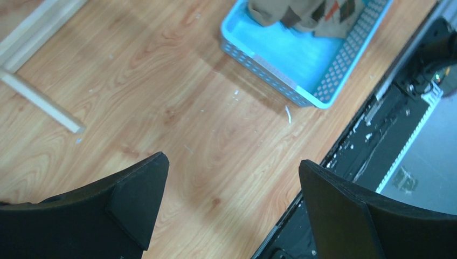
the blue basket at (303,64) sideways distance from gripper (centimetres; positive means left) ... -13
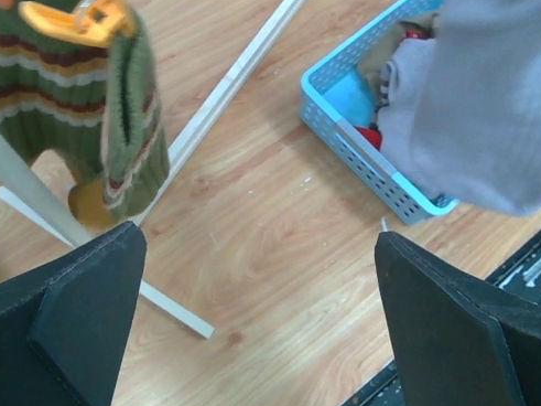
the basket at (326,108) sideways distance from gripper (centimetres; count left as positive) ... -7
